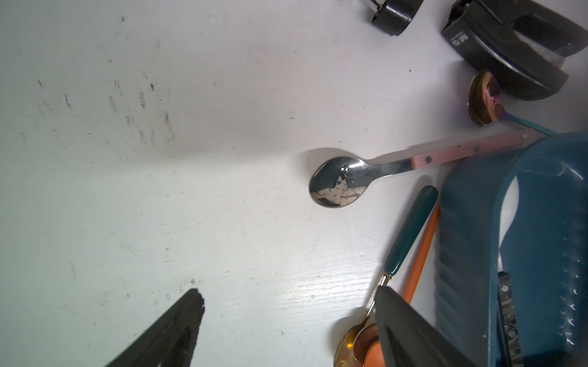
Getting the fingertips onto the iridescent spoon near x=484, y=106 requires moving 6.4 inches right, 2.5 inches up and 4.7 inches forward.
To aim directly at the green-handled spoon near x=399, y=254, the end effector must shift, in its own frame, down.
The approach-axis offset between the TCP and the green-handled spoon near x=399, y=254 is 3.0 inches.
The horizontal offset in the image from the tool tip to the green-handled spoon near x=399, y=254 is 3.9 inches right.
